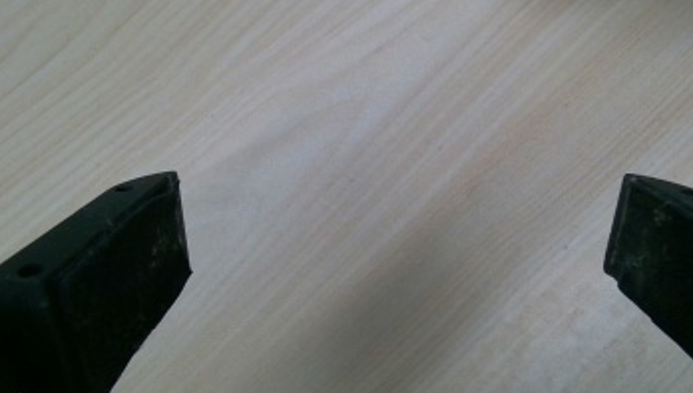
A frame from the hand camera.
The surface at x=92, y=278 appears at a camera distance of 6.7 centimetres.
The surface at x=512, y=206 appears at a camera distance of 16.6 centimetres.
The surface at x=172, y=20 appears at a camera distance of 20.0 centimetres.
